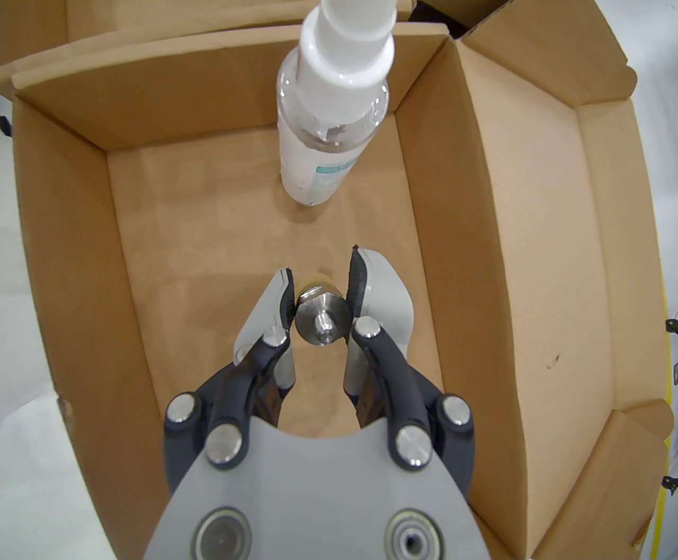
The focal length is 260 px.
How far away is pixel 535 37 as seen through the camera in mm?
131

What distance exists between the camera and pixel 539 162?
162 millimetres

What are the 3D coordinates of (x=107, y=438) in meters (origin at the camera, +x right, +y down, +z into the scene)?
(-0.115, 0.087, 0.122)

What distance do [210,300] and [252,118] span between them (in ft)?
0.408

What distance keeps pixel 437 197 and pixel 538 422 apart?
0.501ft

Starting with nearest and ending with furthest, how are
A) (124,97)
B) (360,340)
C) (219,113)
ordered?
1. (360,340)
2. (124,97)
3. (219,113)

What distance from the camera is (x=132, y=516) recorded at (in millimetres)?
123

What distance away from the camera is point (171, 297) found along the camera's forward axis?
0.168 metres

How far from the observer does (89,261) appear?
134 millimetres

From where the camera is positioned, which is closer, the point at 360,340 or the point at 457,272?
the point at 360,340

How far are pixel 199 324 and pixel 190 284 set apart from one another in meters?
0.028

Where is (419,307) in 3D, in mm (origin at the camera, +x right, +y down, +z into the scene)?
(68, 29, 194)

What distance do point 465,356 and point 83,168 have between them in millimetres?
265

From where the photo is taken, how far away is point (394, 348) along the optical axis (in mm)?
82

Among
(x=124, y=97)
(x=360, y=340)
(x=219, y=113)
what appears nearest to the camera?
(x=360, y=340)

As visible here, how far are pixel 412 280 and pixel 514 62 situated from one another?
0.155 meters

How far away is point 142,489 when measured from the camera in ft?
0.448

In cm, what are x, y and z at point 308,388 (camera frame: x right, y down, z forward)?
(-1.7, 8.6, 18.2)

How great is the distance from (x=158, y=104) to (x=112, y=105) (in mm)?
22

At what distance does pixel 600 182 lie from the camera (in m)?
0.227

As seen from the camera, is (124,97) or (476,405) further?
(476,405)

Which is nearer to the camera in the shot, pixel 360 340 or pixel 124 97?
pixel 360 340

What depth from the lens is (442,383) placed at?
19.9cm
